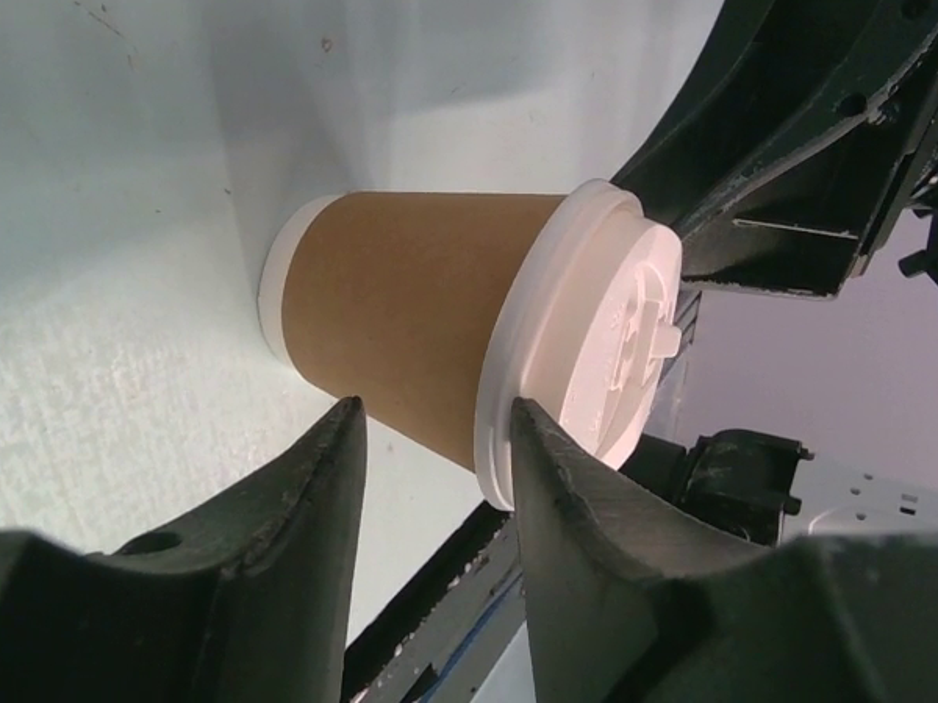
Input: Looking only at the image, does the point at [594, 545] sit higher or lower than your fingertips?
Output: Lower.
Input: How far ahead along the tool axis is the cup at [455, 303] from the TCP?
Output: About 2.4 cm.
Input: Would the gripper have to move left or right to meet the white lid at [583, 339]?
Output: Right.
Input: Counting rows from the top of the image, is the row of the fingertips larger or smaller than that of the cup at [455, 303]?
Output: Larger.
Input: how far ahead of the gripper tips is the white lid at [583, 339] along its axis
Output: About 1.0 cm.
